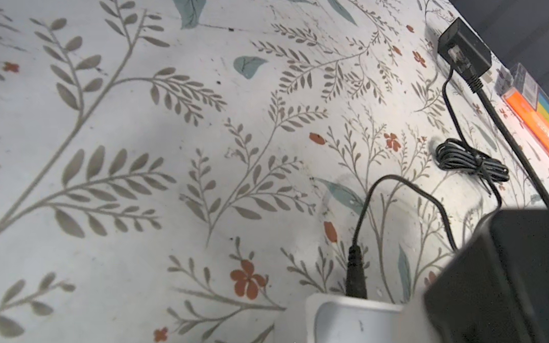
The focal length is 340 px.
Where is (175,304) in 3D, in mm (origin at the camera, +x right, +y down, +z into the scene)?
(-30, 39, 108)

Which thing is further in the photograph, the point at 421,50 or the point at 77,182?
the point at 421,50

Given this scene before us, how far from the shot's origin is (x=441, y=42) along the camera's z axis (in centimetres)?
33.0

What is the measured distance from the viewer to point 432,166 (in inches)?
8.98

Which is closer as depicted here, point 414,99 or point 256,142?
point 256,142

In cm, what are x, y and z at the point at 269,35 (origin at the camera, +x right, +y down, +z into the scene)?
(-0.1, -7.0, 20.7)

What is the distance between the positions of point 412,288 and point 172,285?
0.375 feet

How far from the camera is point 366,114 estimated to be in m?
0.218

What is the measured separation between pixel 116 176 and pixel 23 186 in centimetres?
2.4

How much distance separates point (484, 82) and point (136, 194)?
0.390 m

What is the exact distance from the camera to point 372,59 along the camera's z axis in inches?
10.15

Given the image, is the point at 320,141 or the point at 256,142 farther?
the point at 320,141

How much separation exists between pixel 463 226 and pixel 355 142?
0.093 metres

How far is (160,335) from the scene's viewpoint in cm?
10.2

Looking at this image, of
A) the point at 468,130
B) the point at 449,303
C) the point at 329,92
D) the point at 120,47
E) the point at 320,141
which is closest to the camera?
the point at 449,303

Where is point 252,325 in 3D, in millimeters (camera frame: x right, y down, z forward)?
(-7, 50, 115)

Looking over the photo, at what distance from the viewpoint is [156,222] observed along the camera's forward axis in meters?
0.120

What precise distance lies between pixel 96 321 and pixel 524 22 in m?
0.574

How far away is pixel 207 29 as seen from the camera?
0.600 feet

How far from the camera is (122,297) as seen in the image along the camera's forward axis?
0.338 feet

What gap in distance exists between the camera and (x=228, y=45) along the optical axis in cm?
18.5

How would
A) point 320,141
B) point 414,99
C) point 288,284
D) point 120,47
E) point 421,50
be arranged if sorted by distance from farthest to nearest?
point 421,50
point 414,99
point 320,141
point 120,47
point 288,284

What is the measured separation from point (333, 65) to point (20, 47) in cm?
15.7
